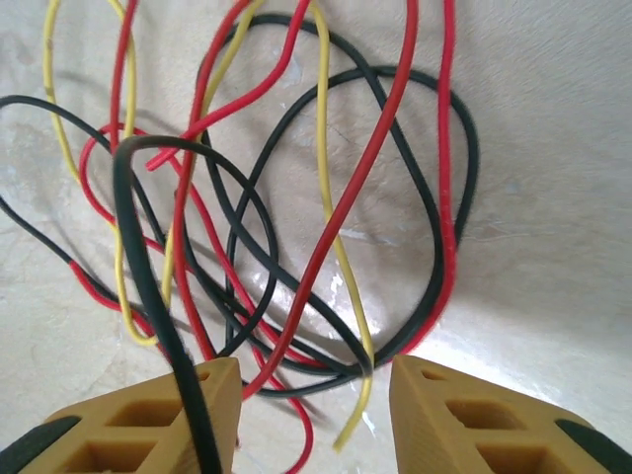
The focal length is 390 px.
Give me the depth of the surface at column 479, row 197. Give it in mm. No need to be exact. 117 mm.
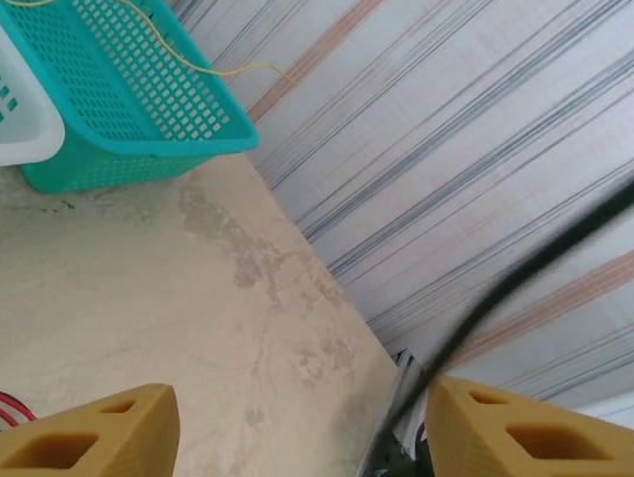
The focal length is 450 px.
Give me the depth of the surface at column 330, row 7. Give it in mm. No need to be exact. 701 mm.
